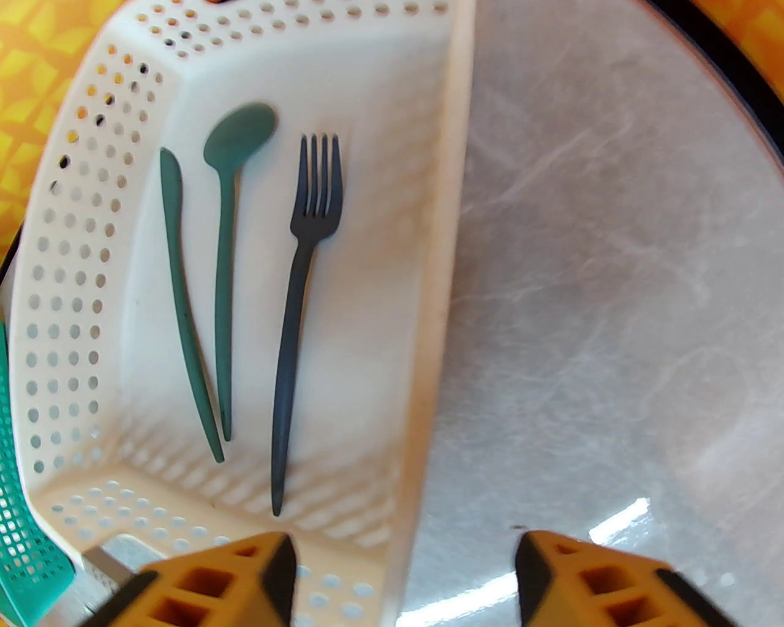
[request] If x were measured leftward from the right edge, which of the spoon at pixel (246, 129) and the image centre would have the higher x, the object or the centre?
[reply] the object
[request] Which side edge, left or right, could the spoon at pixel (246, 129) reach with the shorter sideways trip?
[reply] left
